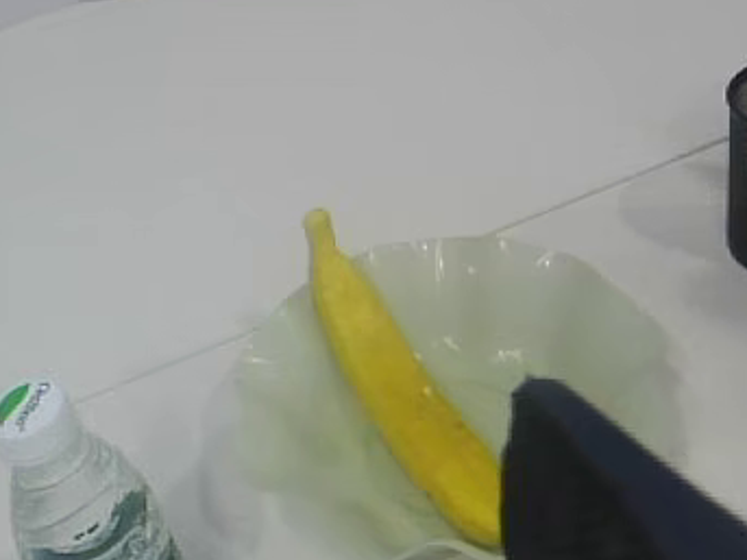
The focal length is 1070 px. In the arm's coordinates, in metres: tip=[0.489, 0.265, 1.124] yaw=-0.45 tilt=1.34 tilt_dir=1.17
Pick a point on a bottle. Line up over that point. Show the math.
Bottle: pixel (94, 543)
Where the gripper would land: below the image
Error right in the image ≈ -0.107 m
Error up in the image ≈ 0.186 m
Image right, in the arm's axes = (cos(yaw), sin(yaw)) = (cos(-0.45), sin(-0.45)) = (0.900, -0.435)
Image up, in the arm's axes = (-sin(yaw), cos(yaw)) = (0.435, 0.900)
Move = error right × image right + error up × image up = -0.107 × (0.900, -0.435) + 0.186 × (0.435, 0.900) = (-0.015, 0.214) m
New position = tip + move = (0.489, 0.265) + (-0.015, 0.214) = (0.474, 0.479) m
Length of the move = √((-0.015)² + 0.214²) = 0.215 m
Lined up already (within 0.02 m)? 0.215 ≥ 0.02, so no
